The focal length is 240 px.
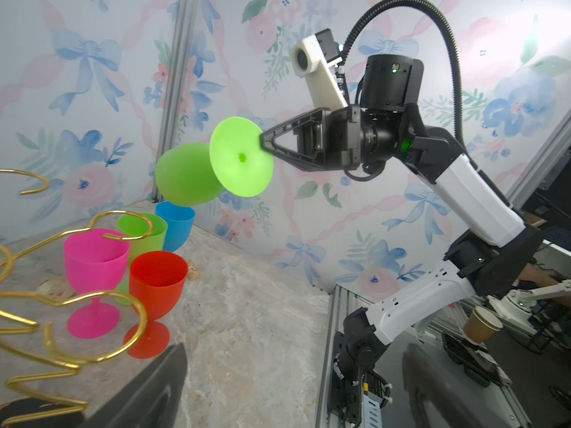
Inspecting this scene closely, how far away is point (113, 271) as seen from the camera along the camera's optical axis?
388 millimetres

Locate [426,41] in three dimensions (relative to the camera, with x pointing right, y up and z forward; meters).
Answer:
(0.336, 0.384, 0.569)

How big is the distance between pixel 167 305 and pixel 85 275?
122 mm

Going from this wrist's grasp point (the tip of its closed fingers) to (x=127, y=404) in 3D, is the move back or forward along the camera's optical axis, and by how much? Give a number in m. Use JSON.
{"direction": "back", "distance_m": 0.028}

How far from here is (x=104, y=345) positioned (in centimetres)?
42.7

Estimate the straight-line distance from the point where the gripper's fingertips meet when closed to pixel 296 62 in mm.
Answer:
297

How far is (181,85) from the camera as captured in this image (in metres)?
0.79

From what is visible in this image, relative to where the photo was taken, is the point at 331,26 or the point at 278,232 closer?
the point at 331,26

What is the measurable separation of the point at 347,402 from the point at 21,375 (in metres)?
0.55

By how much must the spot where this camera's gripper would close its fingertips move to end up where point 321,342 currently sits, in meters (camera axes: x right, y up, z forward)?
(0.091, -0.254, 0.510)

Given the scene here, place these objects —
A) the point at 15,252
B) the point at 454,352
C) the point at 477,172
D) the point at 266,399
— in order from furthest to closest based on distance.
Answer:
the point at 454,352, the point at 15,252, the point at 266,399, the point at 477,172

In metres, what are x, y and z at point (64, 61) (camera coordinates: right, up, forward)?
(-0.452, 0.292, 0.517)

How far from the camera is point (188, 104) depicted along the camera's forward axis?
806mm

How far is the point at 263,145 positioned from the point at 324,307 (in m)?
0.58

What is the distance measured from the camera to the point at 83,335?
0.43m

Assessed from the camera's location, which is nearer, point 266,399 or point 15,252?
point 266,399

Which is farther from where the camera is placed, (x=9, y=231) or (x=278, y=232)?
(x=278, y=232)

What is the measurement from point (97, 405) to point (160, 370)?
0.42 metres

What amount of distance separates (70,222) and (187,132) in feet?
1.34

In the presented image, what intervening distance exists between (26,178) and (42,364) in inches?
14.70

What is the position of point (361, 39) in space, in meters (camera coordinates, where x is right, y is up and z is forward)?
(0.193, 0.410, 0.608)

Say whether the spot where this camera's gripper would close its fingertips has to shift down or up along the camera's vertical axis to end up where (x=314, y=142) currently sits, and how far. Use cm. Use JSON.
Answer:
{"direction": "up", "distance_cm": 13.2}

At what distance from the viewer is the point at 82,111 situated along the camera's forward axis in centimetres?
58.5

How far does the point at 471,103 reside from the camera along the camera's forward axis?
0.58m

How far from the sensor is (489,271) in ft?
1.26

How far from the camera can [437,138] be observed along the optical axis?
12.50 inches

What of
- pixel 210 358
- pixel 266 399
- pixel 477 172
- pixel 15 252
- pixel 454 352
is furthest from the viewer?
pixel 454 352
